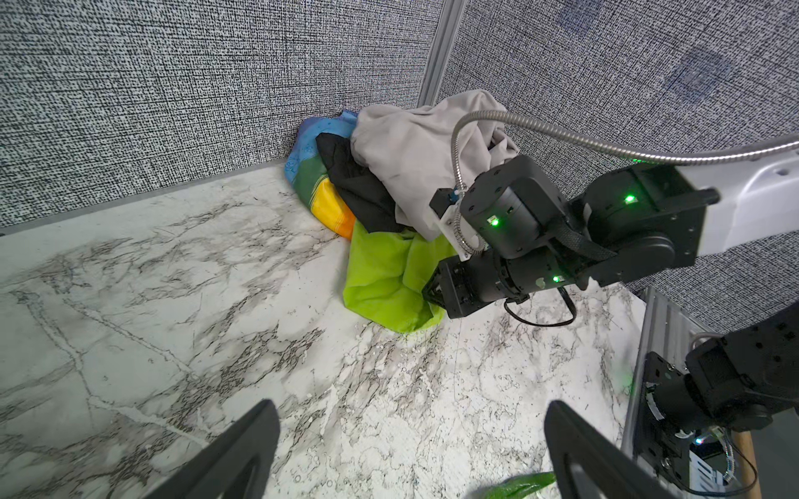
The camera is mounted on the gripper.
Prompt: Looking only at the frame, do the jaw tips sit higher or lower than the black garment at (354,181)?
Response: In the frame, the jaw tips appear lower than the black garment at (354,181).

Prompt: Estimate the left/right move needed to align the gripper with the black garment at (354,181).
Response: Close to 8.7 centimetres to the left.

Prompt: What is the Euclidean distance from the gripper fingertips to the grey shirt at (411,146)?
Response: The grey shirt at (411,146) is 40.2 centimetres away.

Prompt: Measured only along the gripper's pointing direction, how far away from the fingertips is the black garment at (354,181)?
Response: About 40.2 centimetres along the axis.

